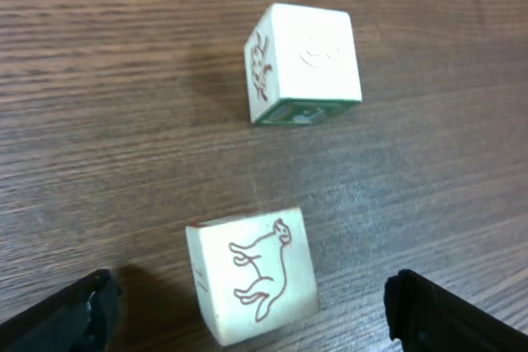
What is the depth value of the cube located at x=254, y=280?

8.5 centimeters

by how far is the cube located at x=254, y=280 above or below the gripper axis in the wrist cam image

0.9 centimeters up

